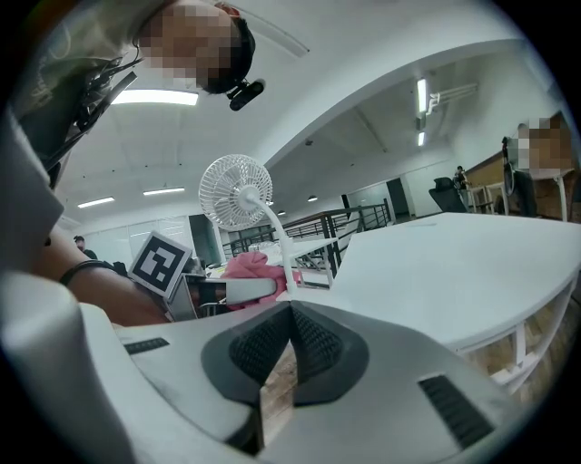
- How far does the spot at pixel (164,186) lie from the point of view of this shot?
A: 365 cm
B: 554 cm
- A
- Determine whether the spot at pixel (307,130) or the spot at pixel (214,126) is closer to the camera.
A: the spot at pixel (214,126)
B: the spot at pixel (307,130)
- B
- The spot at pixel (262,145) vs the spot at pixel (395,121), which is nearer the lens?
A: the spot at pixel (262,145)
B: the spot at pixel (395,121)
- A
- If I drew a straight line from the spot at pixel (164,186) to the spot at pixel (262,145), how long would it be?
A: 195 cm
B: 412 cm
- B
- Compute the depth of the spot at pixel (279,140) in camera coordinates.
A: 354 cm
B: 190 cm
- B
